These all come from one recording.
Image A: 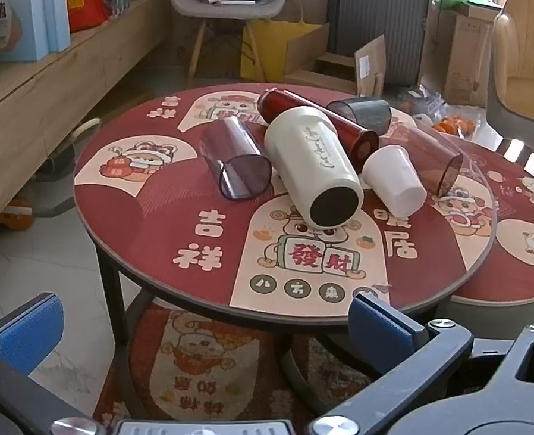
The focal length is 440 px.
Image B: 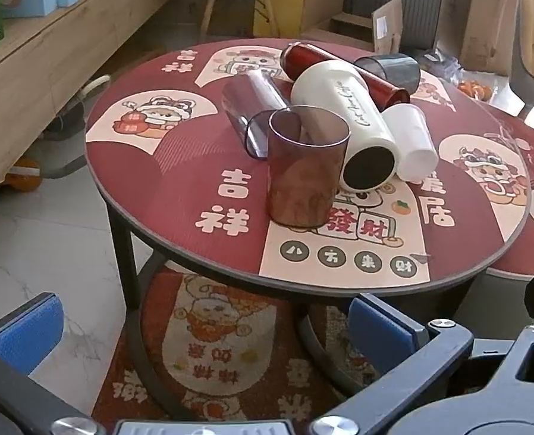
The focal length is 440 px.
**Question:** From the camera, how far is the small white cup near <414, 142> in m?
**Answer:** Relative to the camera, the small white cup near <414, 142> sits at a depth of 0.430 metres.

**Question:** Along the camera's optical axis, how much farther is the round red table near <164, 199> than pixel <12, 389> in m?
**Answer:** Relative to the camera, the round red table near <164, 199> is deeper than pixel <12, 389> by 0.342 metres.

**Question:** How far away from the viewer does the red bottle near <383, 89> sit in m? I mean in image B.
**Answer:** The depth of the red bottle near <383, 89> is 0.497 metres.

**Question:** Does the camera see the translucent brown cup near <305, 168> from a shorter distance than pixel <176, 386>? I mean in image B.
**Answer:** yes

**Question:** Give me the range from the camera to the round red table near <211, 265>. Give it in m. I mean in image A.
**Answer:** The round red table near <211, 265> sits 0.417 metres from the camera.

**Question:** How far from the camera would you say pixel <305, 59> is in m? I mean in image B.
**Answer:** Pixel <305, 59> appears at a camera distance of 0.576 metres.

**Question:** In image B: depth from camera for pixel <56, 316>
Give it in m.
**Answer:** Pixel <56, 316> sits 0.118 metres from the camera.

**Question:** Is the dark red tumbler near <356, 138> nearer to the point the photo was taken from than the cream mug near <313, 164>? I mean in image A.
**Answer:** no

